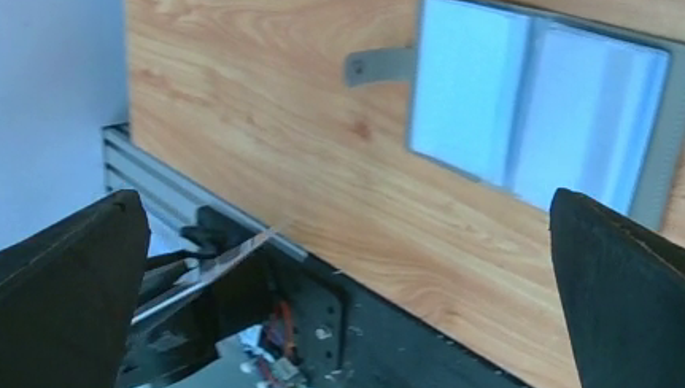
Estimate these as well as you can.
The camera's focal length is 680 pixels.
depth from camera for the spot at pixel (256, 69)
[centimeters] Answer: 53.1 centimeters
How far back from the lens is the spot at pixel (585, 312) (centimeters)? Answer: 12.6 centimeters
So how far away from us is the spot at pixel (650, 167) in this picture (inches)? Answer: 12.3 inches
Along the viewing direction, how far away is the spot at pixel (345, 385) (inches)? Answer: 21.3 inches
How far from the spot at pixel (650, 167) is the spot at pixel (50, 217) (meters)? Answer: 0.652 meters
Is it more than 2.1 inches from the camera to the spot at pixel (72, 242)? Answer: yes
